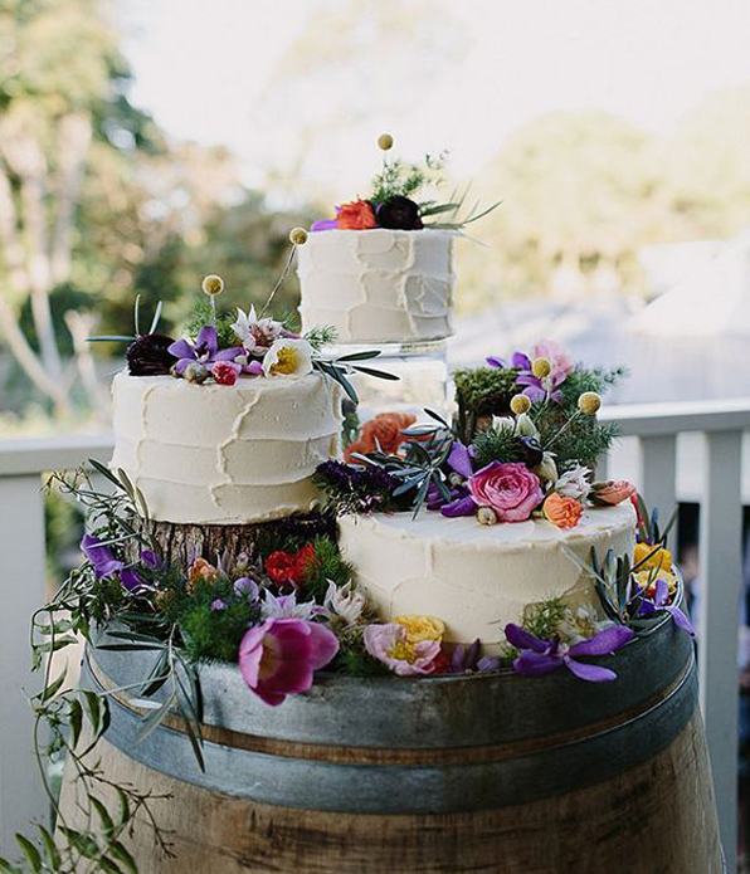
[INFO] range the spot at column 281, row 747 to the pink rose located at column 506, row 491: 31 centimetres
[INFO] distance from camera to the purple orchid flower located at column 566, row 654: 139 centimetres
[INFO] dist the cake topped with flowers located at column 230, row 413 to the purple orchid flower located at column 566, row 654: 38 centimetres
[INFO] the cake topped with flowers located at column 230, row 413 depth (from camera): 150 centimetres
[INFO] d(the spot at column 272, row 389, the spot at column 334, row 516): 14 centimetres
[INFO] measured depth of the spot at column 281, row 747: 138 centimetres
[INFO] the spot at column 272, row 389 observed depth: 151 centimetres
